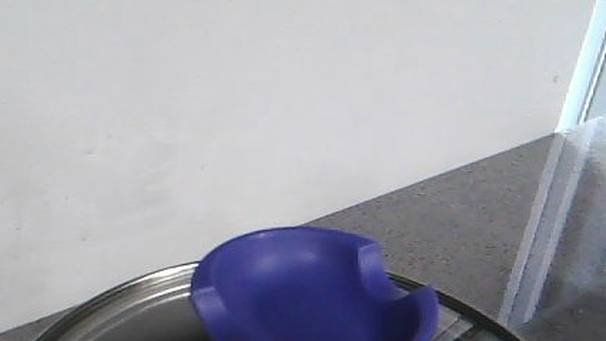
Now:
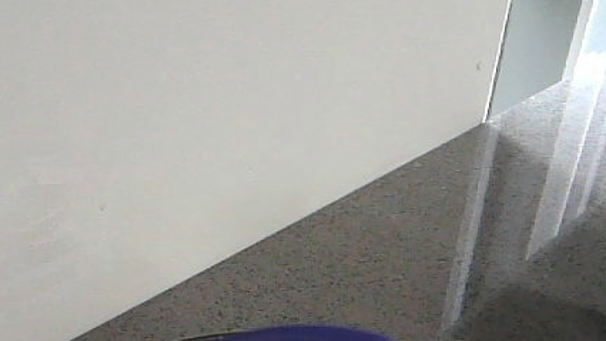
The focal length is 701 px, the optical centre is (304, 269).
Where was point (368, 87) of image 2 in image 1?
[443, 88]
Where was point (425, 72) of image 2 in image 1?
[500, 79]
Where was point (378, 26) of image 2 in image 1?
[458, 34]
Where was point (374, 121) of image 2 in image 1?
[446, 120]
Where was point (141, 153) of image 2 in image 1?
[238, 125]
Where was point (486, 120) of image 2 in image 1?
[561, 130]
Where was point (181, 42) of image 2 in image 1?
[281, 36]
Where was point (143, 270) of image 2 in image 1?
[228, 224]
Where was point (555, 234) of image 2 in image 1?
[601, 238]
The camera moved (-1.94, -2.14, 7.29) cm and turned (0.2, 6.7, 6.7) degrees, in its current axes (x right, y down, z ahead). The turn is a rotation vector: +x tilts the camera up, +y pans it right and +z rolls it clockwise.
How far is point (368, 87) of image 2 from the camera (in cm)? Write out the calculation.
Same point in image 1: (443, 88)
Lens distortion: small
Without the rotation = (443, 88) rotated by (-0.2, -6.7, -6.7) degrees = (338, 83)
Parallax in x = 338 - 368 = -30 px
Pixels from centre = 338 - 304 = 34 px
Depth = (focal length * move right - pixels from centre * move ahead) / parallax = (701 * (-1.94) - 34 * 7.29) / (-30) = (-1359.94 - 247.86) / (-30) = -1607.8 / (-30) = 53.6 cm
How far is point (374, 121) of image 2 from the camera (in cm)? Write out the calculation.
Same point in image 1: (446, 120)
Lens distortion: small
Without the rotation = (446, 120) rotated by (-0.2, -6.7, -6.7) degrees = (345, 114)
Parallax in x = 345 - 374 = -29 px
Pixels from centre = 345 - 304 = 41 px
Depth = (focal length * move right - pixels from centre * move ahead) / parallax = (701 * (-1.94) - 41 * 7.29) / (-29) = (-1359.94 - 298.89) / (-29) = -1658.83 / (-29) = 57.2 cm
